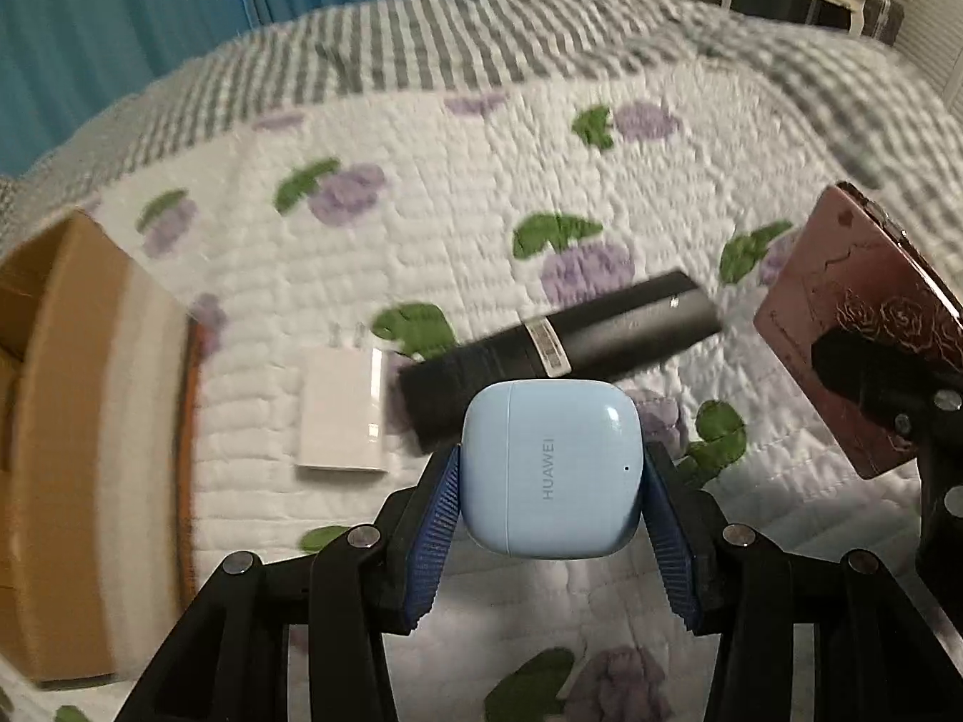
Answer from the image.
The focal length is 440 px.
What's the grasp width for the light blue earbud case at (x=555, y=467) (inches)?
~1.8 in
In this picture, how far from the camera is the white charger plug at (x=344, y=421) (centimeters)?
~16.8 cm
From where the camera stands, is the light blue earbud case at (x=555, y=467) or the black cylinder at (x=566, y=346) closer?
the light blue earbud case
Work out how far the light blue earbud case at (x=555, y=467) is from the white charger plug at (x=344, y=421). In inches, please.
~4.3 in
